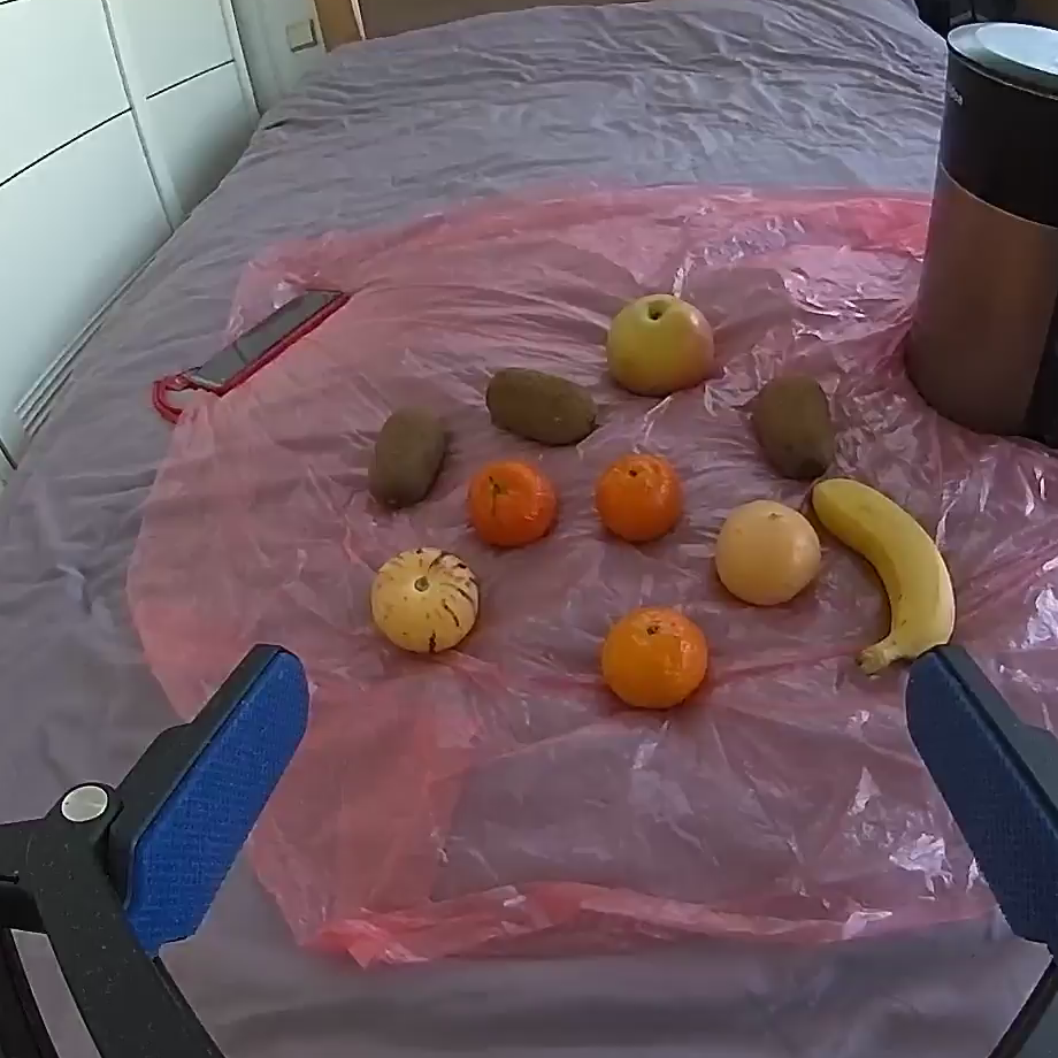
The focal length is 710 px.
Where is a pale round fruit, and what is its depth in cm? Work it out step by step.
Position in the image: (768, 553)
Edges: (719, 531), (815, 579)
Size in the image = √((815 - 719)² + (579 - 531)²) = 107 px
Real size ≈ 5.2 cm
Distance = focal length · real size / size in the image = 710 · 5.2 / 107 = 34.5 cm
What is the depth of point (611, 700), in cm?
29.3
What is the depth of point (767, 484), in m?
0.389
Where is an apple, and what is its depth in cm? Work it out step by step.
Position in the image: (659, 344)
Edges: (608, 361), (710, 327)
Size in the image = √((710 - 608)² + (361 - 327)²) = 108 px
Real size ≈ 7.0 cm
Distance = focal length · real size / size in the image = 710 · 7.0 / 108 = 46.0 cm
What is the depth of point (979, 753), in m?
0.078
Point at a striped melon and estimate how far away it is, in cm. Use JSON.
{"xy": [423, 599], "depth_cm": 32.0}
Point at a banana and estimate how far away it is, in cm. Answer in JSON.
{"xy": [898, 568], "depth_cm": 31.2}
